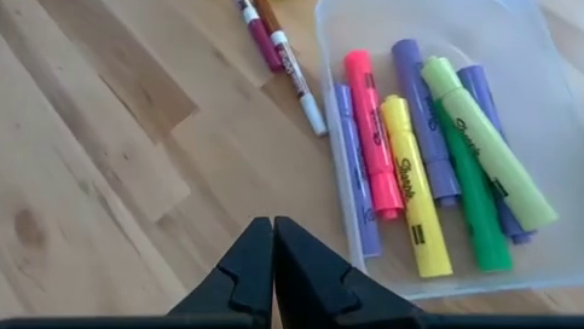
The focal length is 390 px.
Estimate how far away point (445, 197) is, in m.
0.24
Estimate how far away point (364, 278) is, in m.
0.07
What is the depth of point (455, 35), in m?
0.29
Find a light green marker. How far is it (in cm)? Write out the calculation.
Location: (530, 207)
Opposite edges: (427, 61), (543, 225)
Size in pixels = sqrt((543 - 427)^2 + (225 - 61)^2) = 201 px
Physical size ≈ 11.8 cm
Depth = focal length * physical size / size in pixels = 390 * 11.8 / 201 = 22.9 cm
